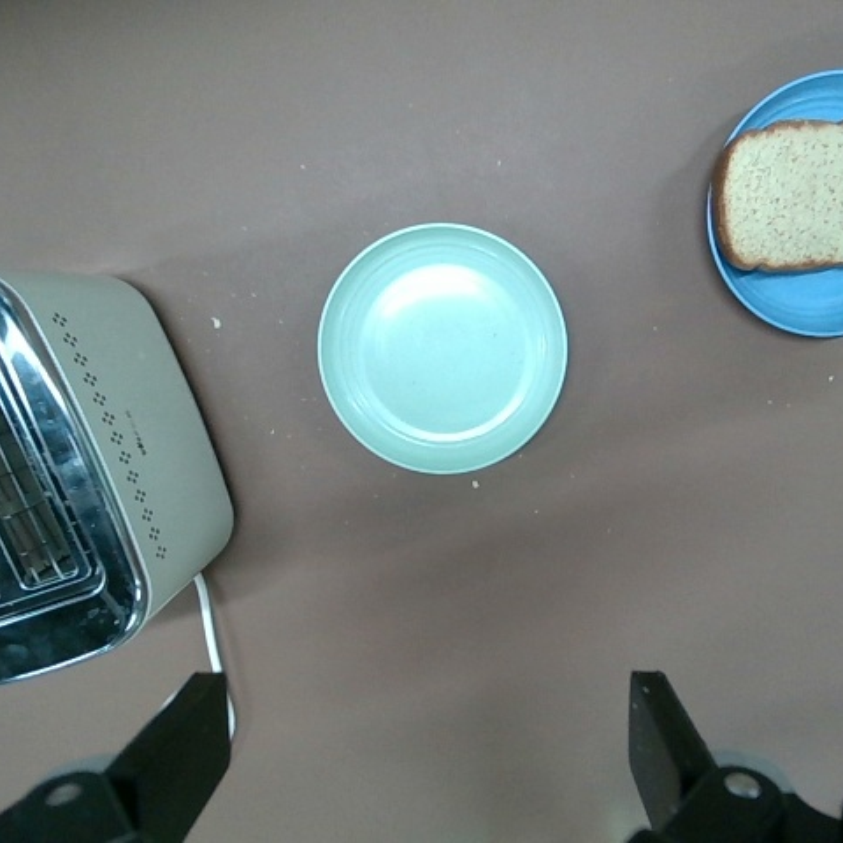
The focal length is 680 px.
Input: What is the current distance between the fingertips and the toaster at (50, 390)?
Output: approx 336 mm
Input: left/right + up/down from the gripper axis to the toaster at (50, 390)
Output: Left: 235 mm / up: 64 mm
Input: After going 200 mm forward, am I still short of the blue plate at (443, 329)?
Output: Yes
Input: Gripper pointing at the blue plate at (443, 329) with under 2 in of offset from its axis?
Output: No
